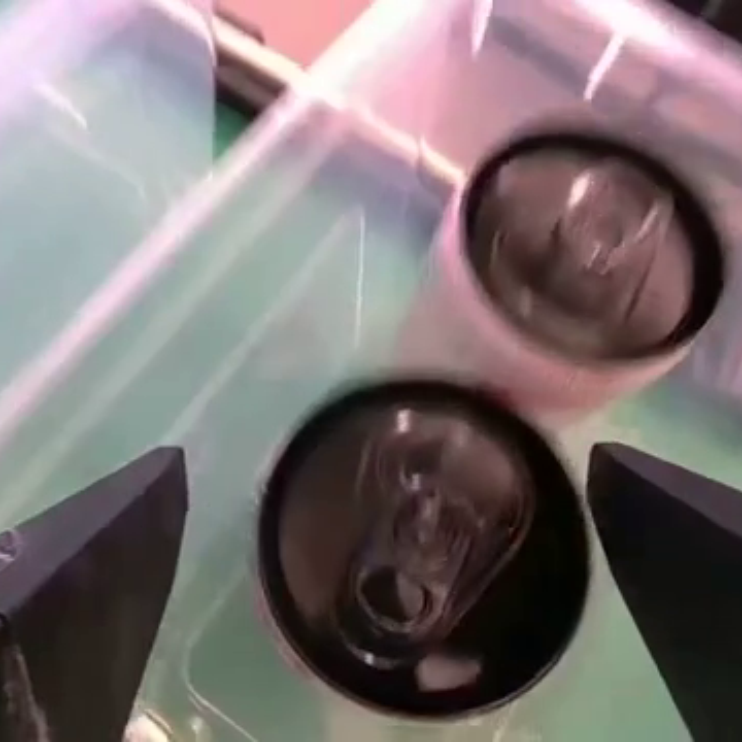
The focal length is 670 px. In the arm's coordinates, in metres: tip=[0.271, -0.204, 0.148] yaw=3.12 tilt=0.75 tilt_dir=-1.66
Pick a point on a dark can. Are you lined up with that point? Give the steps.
Dark can: at (423, 541)
Going straight down, the gripper lands at: (401, 494)
Error right in the picture ≈ 0.004 m
Error up in the picture ≈ -0.008 m
Picture right, in the arm's axes = (cos(yaw), sin(yaw)) = (cos(3.12), sin(3.12)) = (-1.000, 0.022)
Picture up, in the arm's axes = (-sin(yaw), cos(yaw)) = (-0.022, -1.000)
Move = error right × picture right + error up × picture up = 0.004 × (-1.000, 0.022) + (-0.008) × (-0.022, -1.000) = (-0.004, 0.008) m
New position = tip + move = (0.271, -0.204) + (-0.004, 0.008) = (0.267, -0.196) m
Length of the move = √((-0.004)² + 0.008²) = 0.009 m
Lined up (within 0.02 m)? 0.009 < 0.02, so yes
